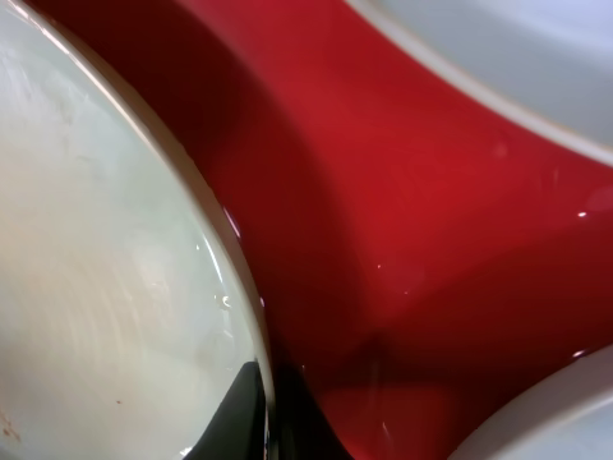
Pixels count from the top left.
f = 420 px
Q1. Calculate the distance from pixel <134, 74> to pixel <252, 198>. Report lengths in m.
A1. 0.032 m

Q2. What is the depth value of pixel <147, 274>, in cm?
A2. 9.2 cm

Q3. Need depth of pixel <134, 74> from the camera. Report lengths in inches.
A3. 3.0 in

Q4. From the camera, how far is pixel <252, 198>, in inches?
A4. 3.2 in

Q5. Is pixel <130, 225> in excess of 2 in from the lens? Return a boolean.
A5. True

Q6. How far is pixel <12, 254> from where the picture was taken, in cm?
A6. 10.0 cm

